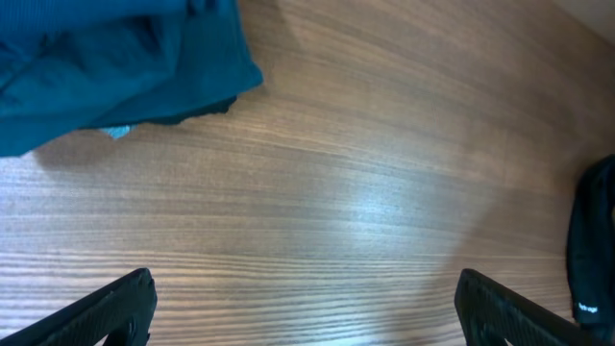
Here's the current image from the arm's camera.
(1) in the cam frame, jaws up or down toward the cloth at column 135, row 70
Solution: up
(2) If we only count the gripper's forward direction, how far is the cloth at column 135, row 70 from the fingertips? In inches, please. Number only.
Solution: 5.4
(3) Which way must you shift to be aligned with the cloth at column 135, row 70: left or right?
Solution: left
